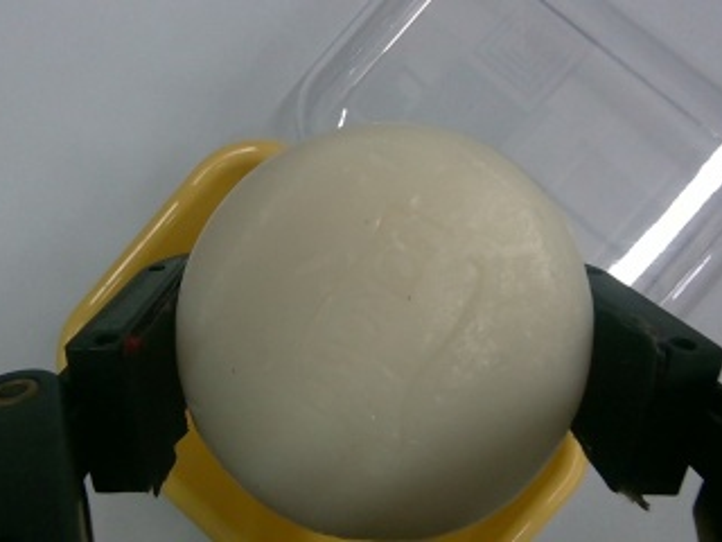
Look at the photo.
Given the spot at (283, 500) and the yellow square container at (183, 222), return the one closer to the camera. The spot at (283, 500), it seems.
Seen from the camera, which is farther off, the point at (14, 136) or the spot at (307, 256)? Farther: the point at (14, 136)
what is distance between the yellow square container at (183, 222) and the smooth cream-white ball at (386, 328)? About 8.8 cm, straight-line.
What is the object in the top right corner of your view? It's a clear plastic container or lid with rounded corners.
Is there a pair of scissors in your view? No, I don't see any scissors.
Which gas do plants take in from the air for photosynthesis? Carbon dioxide
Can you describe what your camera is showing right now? My two dark gripper fingers are on either side of a large, round off-white object above a yellow container, with a clear plastic piece behind it on a pale surface.
